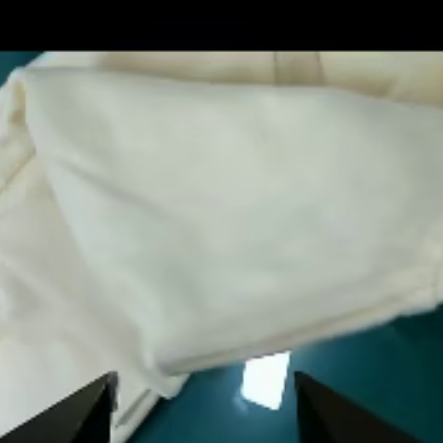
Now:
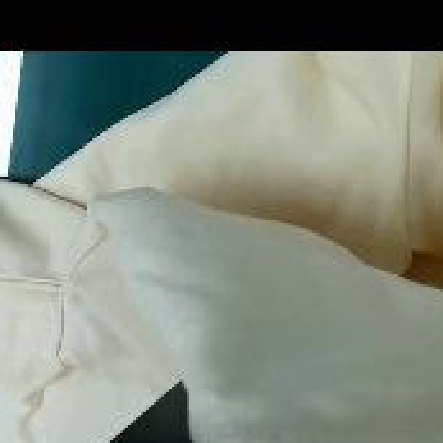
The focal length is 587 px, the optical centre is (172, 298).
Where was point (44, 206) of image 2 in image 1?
out of view
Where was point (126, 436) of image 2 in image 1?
on the gripper
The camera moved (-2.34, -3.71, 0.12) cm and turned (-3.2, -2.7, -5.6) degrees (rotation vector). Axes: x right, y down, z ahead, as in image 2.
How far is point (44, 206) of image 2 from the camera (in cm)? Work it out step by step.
Match in image 1: out of view, so can't triangulate
Depth ≈ 28.9 cm
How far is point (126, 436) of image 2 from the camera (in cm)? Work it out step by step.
Match in image 1: it moves with the camera, so can't triangulate
Depth ≈ 12.0 cm
